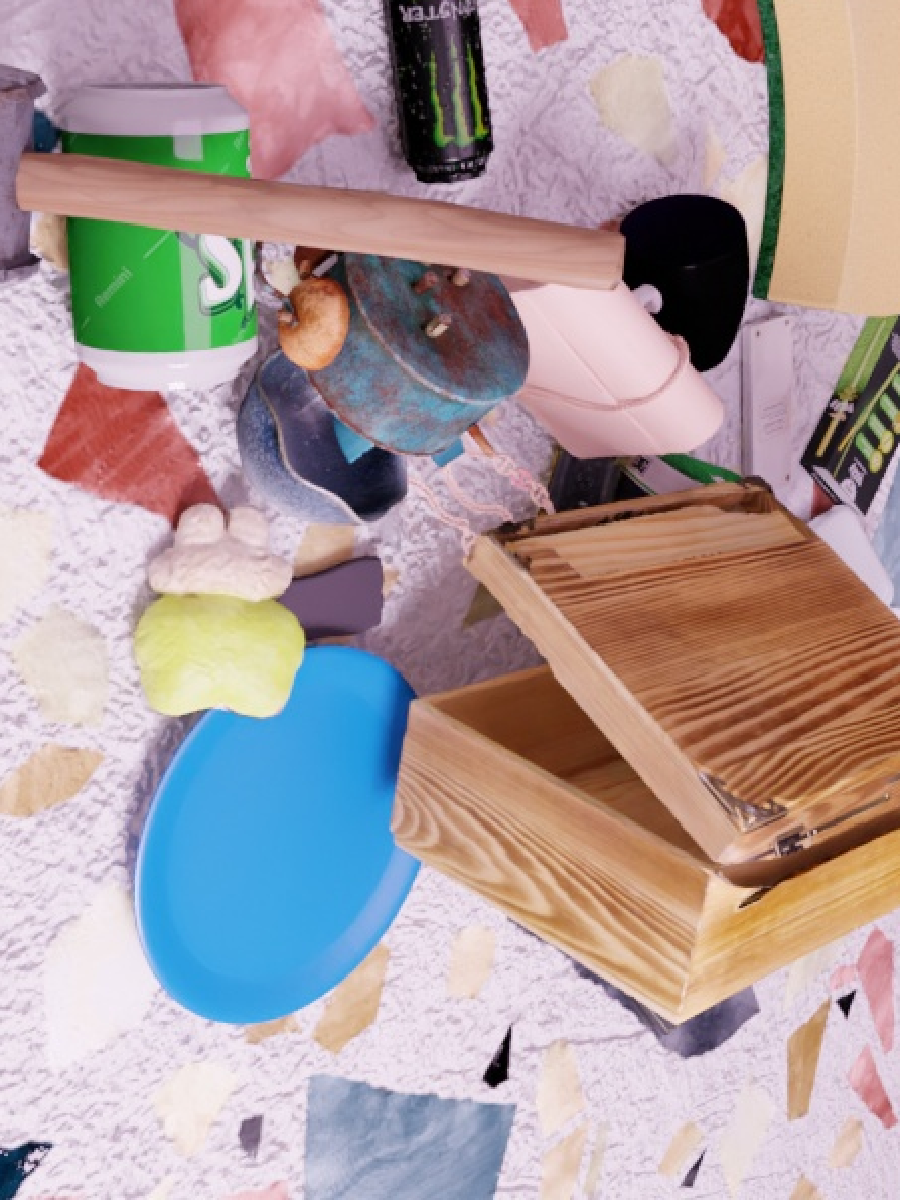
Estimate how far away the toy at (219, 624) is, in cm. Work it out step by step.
Opposite edges: (215, 504), (215, 710)
Real span ~ 11.0 cm
Span in pixels = 710 - 504 = 206 px
Focal length ~ 1850 px
Depth = focal length * real span / span in pixels = 1850 * 11.0 / 206 = 98.8 cm
